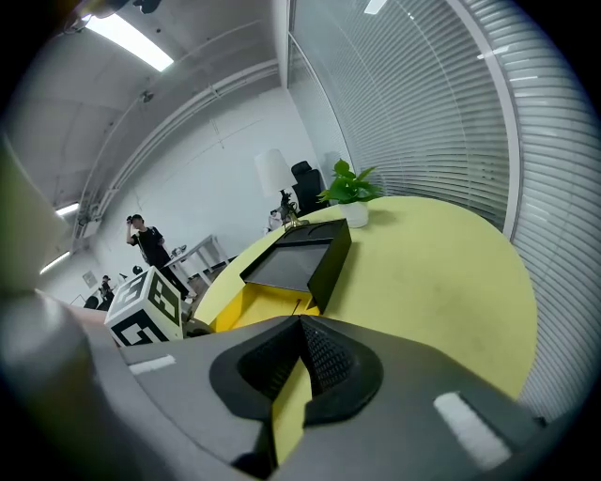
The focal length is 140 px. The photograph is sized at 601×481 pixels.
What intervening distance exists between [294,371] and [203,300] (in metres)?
0.44

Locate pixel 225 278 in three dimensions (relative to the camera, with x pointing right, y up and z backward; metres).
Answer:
(-0.304, -0.145, -0.526)

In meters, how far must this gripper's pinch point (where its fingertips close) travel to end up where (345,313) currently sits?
0.16

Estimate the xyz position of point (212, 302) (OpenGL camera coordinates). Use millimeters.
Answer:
(-290, -199, -403)

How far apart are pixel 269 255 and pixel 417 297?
0.36 m

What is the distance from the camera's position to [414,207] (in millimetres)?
441

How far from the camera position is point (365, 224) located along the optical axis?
466 mm

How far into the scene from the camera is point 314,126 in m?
1.44

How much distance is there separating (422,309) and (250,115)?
2.95 metres

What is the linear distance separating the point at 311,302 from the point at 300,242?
18.4 cm

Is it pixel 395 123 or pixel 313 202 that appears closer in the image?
pixel 395 123

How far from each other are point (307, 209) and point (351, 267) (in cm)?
207.2

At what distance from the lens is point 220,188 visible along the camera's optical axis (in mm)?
2251

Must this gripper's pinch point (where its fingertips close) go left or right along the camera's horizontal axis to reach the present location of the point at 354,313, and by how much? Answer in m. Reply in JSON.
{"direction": "right", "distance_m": 0.098}

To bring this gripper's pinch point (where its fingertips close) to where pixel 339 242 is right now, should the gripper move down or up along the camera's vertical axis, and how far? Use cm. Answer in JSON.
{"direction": "up", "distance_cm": 5.3}

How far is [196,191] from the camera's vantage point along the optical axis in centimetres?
221.0

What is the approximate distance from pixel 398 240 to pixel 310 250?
0.23 metres

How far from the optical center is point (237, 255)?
2784mm

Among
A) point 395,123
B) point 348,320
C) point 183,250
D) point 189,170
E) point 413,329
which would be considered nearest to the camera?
point 413,329

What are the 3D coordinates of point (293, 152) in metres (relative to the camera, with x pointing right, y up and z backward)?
(-0.123, 1.493, -2.118)

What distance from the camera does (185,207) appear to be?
2.29 m

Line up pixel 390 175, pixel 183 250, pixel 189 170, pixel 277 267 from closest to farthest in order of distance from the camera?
pixel 277 267
pixel 390 175
pixel 183 250
pixel 189 170

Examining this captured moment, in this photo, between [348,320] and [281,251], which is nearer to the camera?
[348,320]

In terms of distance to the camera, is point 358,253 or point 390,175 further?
point 390,175

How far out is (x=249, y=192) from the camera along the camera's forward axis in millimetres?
2331

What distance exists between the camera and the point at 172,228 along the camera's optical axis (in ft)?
7.92

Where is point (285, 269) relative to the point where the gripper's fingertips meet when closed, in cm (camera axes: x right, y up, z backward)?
(-2.6, -0.6, -20.4)
